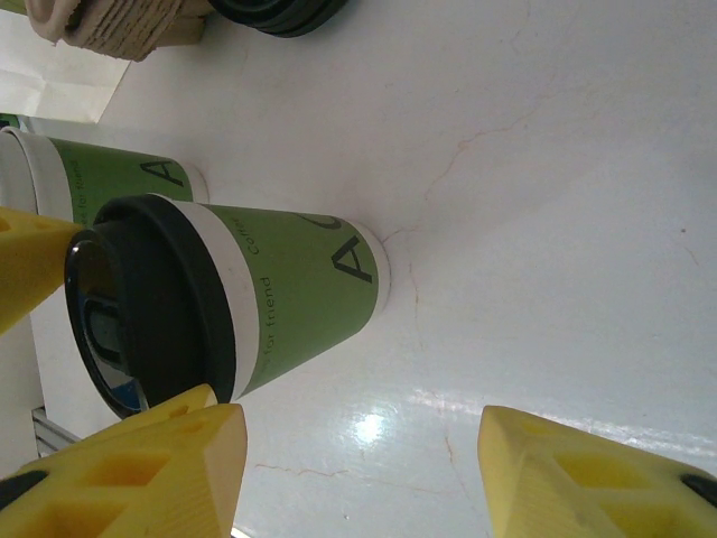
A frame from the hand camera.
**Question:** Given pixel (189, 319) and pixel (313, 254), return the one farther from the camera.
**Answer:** pixel (313, 254)

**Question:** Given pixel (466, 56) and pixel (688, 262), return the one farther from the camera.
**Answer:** pixel (466, 56)

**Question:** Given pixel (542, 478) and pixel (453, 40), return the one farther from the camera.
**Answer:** pixel (453, 40)

